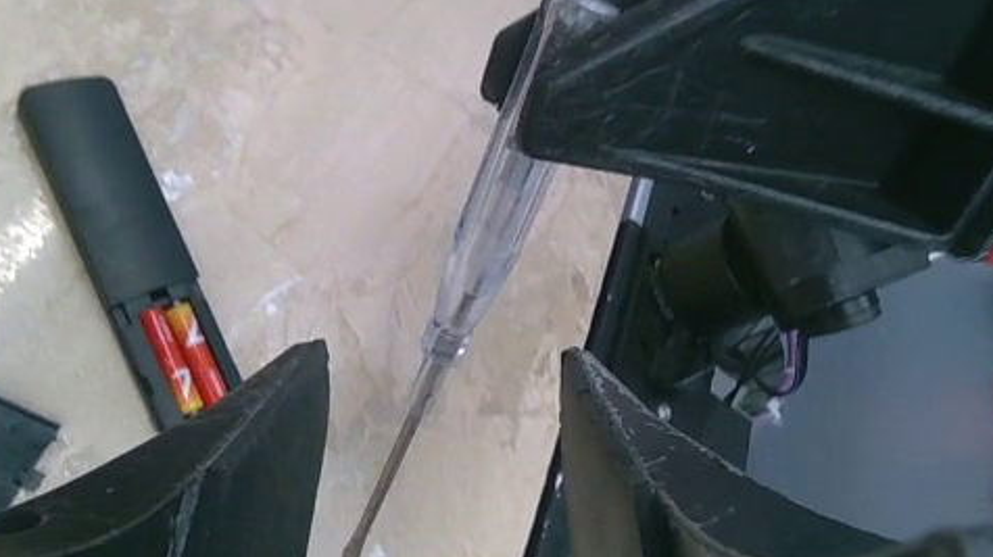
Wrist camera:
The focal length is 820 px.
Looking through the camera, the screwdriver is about 139 mm away.
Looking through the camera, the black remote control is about 322 mm away.
